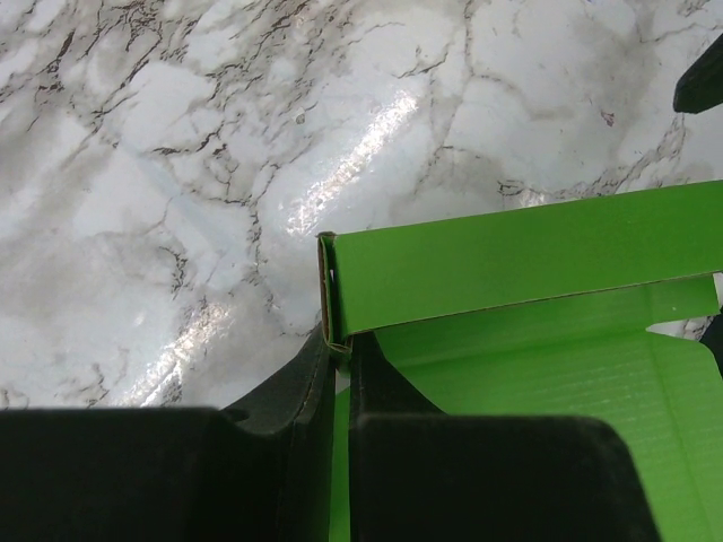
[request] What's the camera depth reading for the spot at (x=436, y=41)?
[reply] 21.0cm.
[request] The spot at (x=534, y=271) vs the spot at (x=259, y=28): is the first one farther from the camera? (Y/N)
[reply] N.
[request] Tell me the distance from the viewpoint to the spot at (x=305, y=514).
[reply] 6.6cm.
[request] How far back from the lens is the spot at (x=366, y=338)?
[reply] 12.5cm.
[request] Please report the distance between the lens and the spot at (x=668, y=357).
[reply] 16.9cm.
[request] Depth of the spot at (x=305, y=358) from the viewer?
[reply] 10.7cm.
